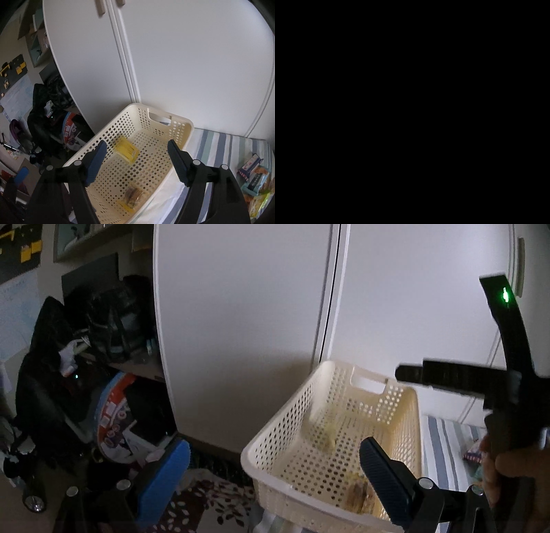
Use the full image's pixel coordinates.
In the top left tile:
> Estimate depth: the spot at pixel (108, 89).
About 0.371 metres
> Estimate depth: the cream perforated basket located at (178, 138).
About 0.263 metres
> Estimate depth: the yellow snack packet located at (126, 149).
About 0.298 metres
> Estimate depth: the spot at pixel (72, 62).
About 0.348 metres
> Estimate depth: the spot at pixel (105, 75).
About 0.331 metres
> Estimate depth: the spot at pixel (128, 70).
About 0.284 metres
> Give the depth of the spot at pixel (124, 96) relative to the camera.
About 0.363 metres
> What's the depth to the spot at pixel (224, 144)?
About 0.241 metres
